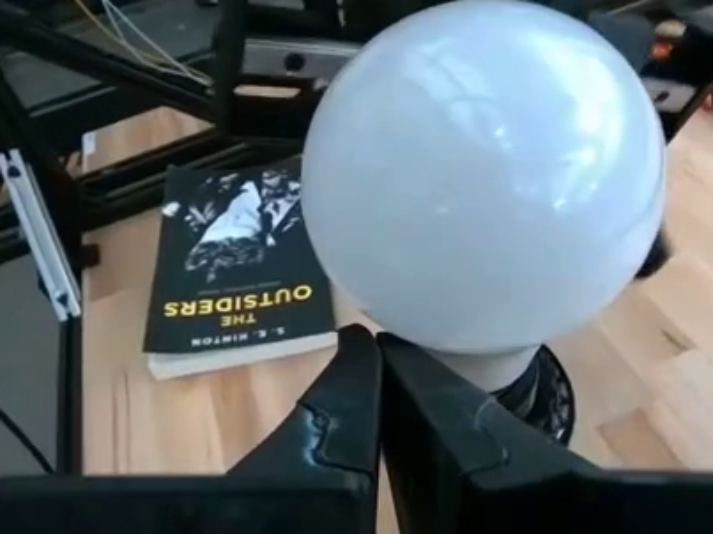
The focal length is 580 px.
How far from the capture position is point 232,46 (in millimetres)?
152

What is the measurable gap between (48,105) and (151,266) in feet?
7.832

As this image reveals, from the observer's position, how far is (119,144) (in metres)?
0.642

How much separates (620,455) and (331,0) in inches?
11.79

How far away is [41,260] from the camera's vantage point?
479 mm

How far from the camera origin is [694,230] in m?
0.433

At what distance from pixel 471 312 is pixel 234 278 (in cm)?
37.6

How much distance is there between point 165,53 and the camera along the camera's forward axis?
2484 mm

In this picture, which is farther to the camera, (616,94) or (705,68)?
(705,68)

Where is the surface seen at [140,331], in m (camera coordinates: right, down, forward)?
(-0.174, 0.052, 0.454)

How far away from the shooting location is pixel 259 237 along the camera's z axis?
478 millimetres

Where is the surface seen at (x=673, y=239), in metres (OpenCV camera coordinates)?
(0.232, -0.020, 0.431)

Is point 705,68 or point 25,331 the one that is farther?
point 25,331

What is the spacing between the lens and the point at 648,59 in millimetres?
207

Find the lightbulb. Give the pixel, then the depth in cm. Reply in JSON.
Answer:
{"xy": [483, 175], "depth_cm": 8.3}

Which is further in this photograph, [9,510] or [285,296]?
[285,296]

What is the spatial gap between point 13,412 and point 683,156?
149.0cm

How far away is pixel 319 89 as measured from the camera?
0.176 metres
